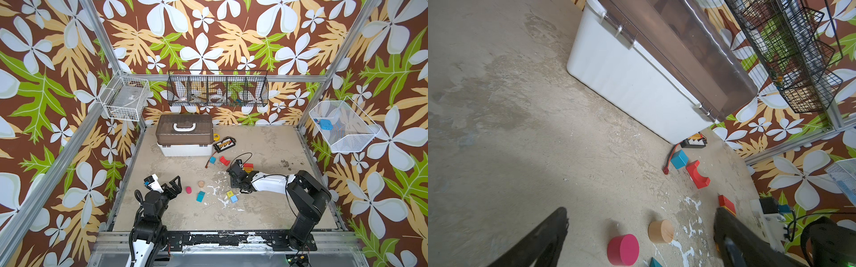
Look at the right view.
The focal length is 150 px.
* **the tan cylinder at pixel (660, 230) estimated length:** 0.042m
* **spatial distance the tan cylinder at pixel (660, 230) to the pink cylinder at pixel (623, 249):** 0.071m
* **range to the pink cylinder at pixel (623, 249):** 0.179m
